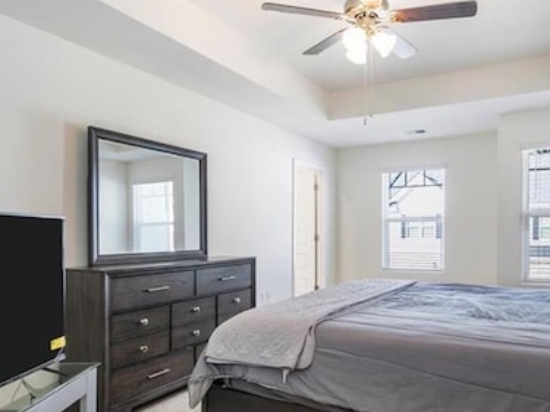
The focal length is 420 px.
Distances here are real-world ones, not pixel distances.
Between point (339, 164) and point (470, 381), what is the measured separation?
5.16 m

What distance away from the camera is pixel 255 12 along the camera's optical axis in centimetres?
320

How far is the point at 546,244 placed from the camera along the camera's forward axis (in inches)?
162

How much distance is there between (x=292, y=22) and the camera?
3297 mm

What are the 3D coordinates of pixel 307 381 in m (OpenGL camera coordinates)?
(0.14, -0.74, -1.71)

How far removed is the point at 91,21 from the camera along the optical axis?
2765 millimetres

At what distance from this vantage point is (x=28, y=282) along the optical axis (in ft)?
6.87

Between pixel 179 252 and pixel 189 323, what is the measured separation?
0.73m

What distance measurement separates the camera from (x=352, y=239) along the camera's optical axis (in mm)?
6194

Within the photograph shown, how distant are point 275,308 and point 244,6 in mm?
2180

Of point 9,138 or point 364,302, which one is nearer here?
point 364,302

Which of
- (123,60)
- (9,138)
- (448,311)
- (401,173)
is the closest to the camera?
(448,311)

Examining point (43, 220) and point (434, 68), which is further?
point (434, 68)

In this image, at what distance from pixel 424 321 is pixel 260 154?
3312 millimetres

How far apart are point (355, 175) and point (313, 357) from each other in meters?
4.77

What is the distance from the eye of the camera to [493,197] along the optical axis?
16.6ft

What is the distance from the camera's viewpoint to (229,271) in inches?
136

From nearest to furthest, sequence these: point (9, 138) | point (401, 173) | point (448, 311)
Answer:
point (448, 311)
point (9, 138)
point (401, 173)

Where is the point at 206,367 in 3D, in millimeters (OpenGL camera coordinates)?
(-317, -769, -1995)

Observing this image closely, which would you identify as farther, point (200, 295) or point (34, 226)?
point (200, 295)

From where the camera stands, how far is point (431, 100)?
4.18m

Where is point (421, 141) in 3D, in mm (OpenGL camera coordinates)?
(2046, 885, -5670)

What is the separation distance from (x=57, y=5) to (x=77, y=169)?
39.3 inches
